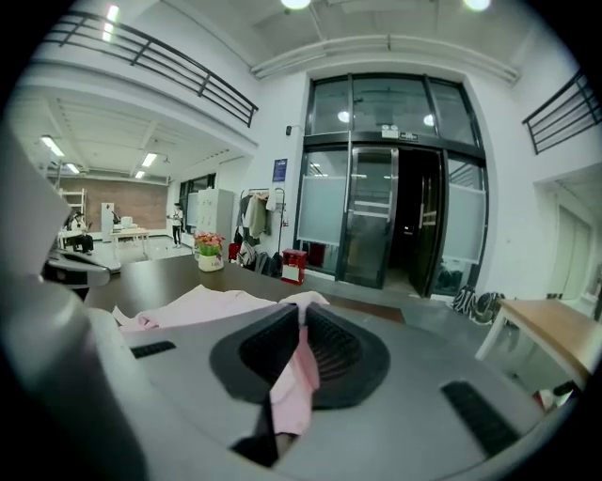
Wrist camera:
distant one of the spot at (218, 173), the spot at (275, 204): The spot at (218, 173).
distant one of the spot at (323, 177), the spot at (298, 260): The spot at (323, 177).
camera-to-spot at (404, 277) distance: 8.3 ft.
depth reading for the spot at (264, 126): 8.6 ft.
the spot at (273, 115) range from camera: 8.3 ft.
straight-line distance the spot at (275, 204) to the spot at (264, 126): 6.3 ft.
